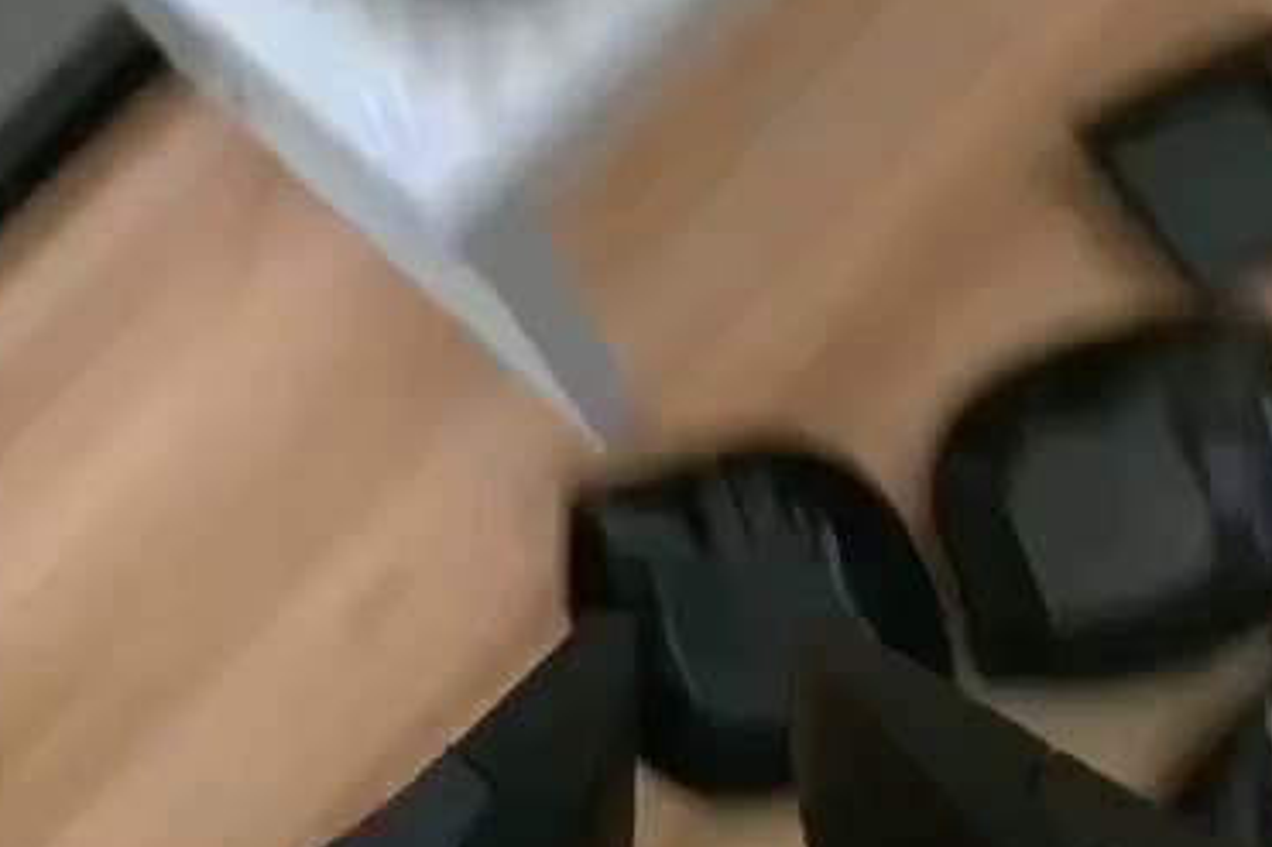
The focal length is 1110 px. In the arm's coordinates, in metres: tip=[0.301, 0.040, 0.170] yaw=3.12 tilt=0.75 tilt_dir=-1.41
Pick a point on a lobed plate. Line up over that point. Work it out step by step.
Lobed plate: pixel (752, 594)
Where the gripper would land: (781, 823)
Error right in the picture ≈ -0.002 m
Error up in the picture ≈ 0.051 m
Picture right, in the arm's axes = (cos(yaw), sin(yaw)) = (cos(3.12), sin(3.12)) = (-1.000, 0.022)
Picture up, in the arm's axes = (-sin(yaw), cos(yaw)) = (-0.022, -1.000)
Move = error right · picture right + error up · picture up = -0.002 · (-1.000, 0.022) + 0.051 · (-0.022, -1.000) = (0.001, -0.051) m
Goal = tip + move = (0.301, 0.040) + (0.001, -0.051) = (0.302, -0.011) m
Distance to move = √(0.001² + (-0.051)²) = 0.051 m
Already lined up (within 0.02 m)? 0.051 ≥ 0.02, so no
